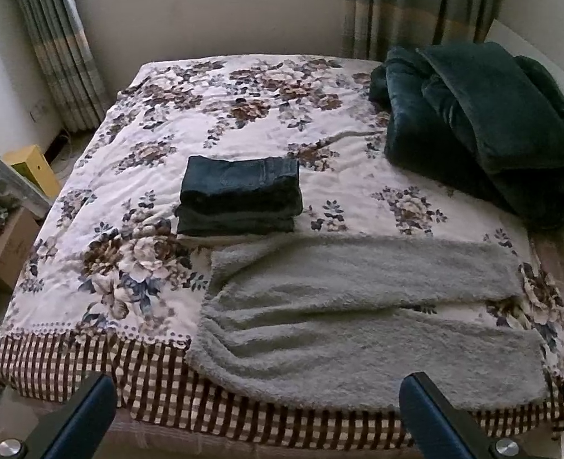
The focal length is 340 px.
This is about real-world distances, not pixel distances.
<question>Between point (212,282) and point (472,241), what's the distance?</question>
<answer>About 81.1 cm.</answer>
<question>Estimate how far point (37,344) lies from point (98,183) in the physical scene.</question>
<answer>About 64.9 cm.</answer>
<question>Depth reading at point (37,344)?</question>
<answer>About 73.8 cm.</answer>
